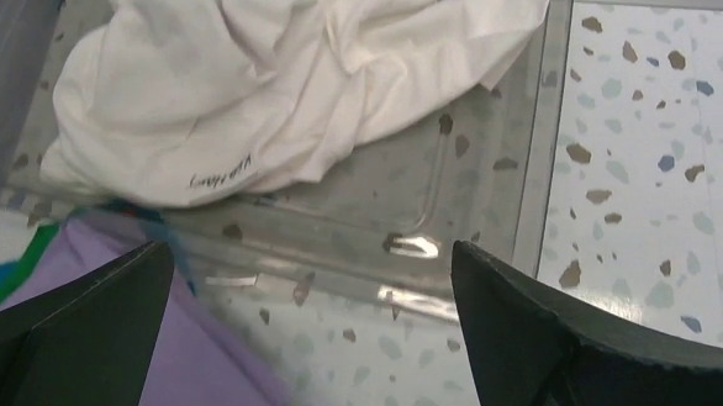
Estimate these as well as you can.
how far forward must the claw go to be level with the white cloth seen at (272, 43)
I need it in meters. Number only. 0.246
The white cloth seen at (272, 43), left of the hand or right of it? left
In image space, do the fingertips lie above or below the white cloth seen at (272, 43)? below
